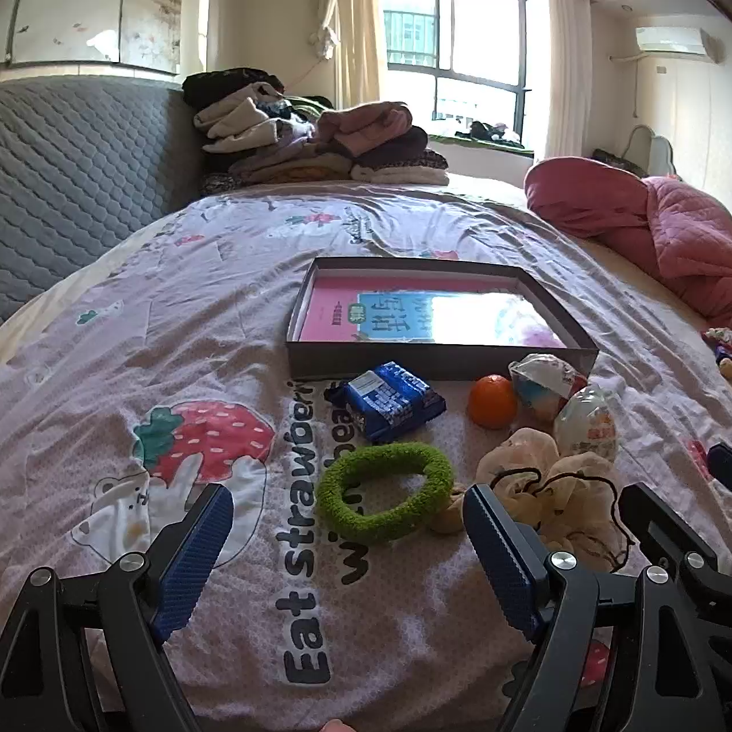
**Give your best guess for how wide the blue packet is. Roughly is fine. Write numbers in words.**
Six centimetres.

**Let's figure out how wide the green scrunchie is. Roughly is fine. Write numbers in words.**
Eight centimetres.

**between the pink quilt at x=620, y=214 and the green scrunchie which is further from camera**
The pink quilt.

